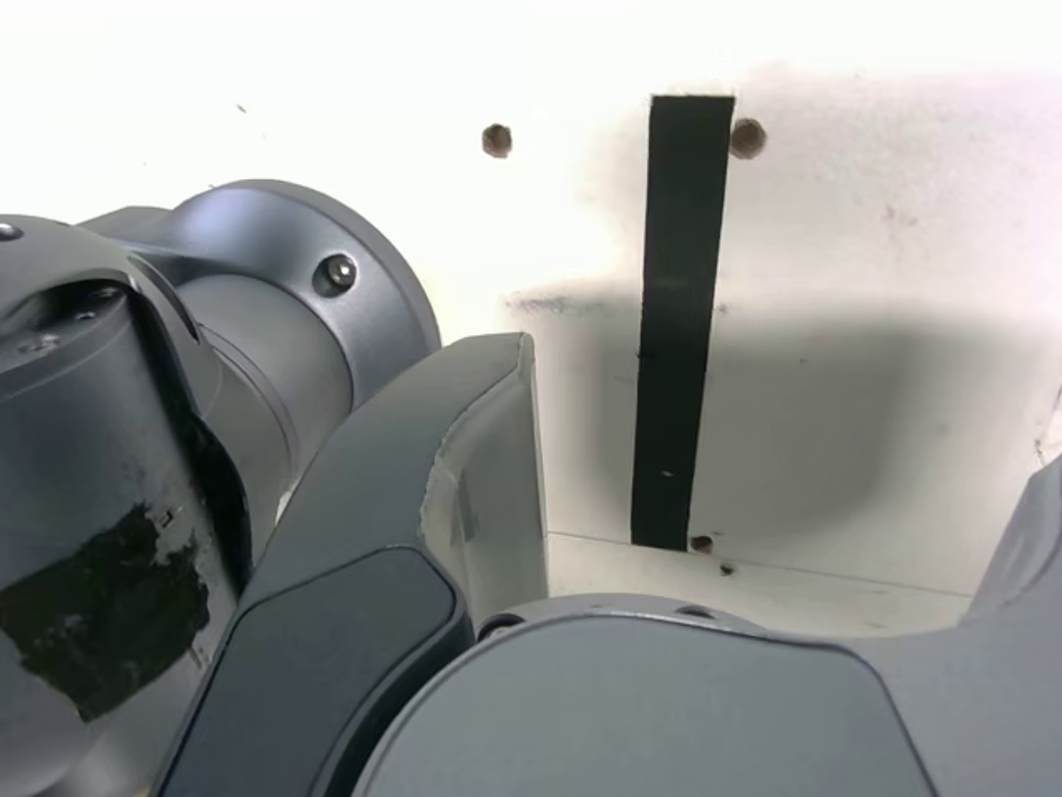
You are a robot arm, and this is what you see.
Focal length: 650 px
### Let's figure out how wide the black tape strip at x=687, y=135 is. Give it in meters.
Somewhere near 0.019 m.

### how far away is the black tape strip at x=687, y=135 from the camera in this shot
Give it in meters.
The black tape strip at x=687, y=135 sits about 0.161 m away.

